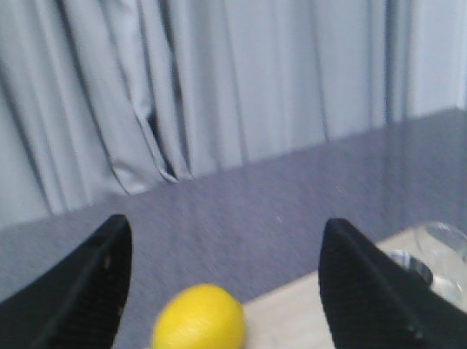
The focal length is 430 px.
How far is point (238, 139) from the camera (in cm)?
79.5
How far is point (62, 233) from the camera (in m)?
0.621
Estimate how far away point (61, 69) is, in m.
0.601
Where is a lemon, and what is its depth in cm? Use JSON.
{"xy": [203, 319], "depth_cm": 34.5}
